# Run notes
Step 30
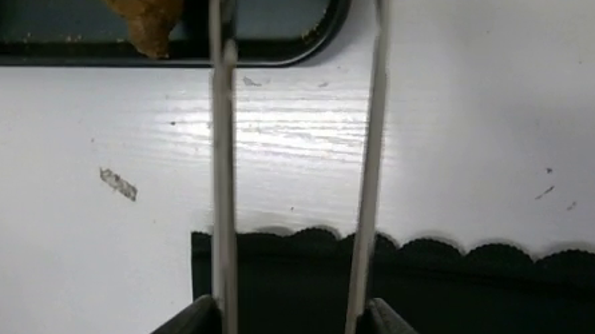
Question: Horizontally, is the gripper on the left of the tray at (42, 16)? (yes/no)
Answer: no

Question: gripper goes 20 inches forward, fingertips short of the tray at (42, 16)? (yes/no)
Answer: no

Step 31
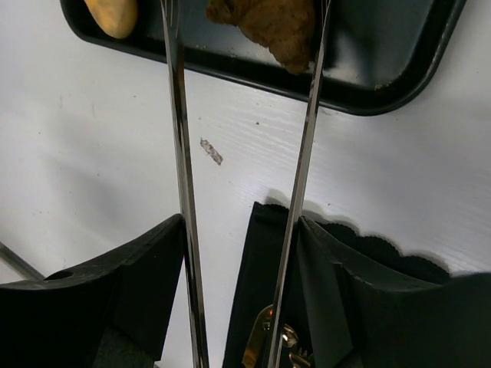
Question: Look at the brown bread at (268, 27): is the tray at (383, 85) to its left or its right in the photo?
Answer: right

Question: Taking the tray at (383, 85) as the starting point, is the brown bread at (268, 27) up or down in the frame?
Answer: up

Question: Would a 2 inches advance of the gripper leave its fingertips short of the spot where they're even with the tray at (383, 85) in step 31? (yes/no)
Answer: yes

